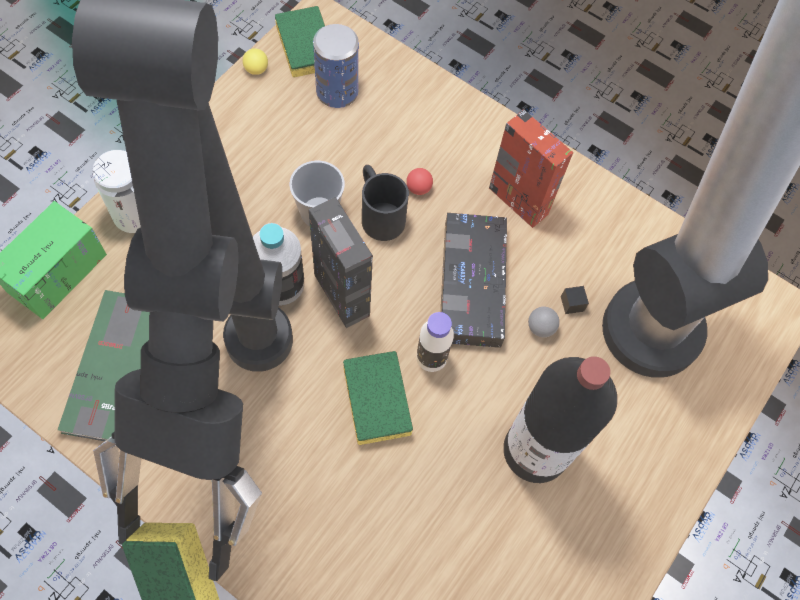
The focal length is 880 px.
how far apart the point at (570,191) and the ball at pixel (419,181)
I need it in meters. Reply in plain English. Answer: Around 0.23 m, point to point.
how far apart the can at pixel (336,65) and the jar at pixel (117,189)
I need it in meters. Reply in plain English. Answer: Around 0.36 m, point to point.
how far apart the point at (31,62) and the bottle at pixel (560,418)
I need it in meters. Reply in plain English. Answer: Around 2.08 m, point to point.
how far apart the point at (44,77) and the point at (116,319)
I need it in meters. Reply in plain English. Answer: Around 1.51 m, point to point.
